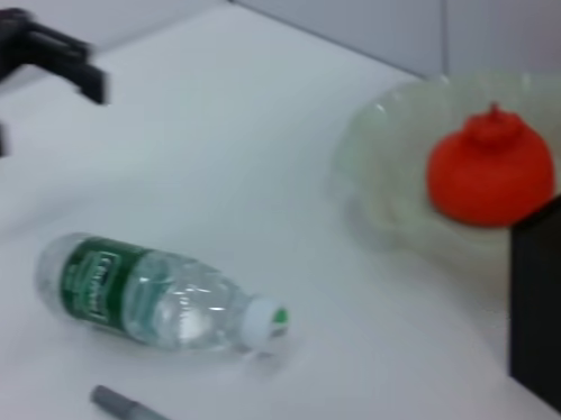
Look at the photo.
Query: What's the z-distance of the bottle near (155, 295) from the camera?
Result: ~424 mm
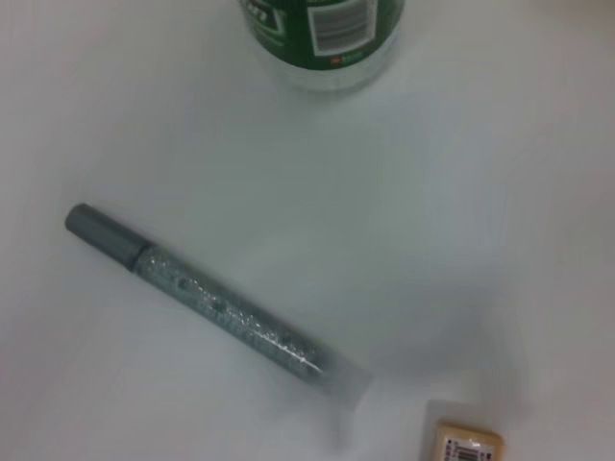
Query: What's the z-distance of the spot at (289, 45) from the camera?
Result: ~192 mm
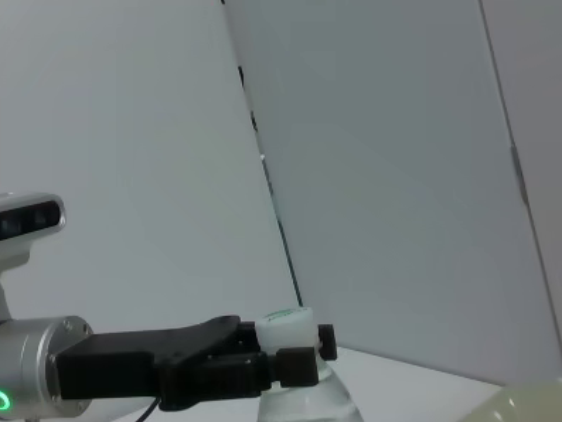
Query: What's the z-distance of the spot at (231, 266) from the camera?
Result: ~1011 mm
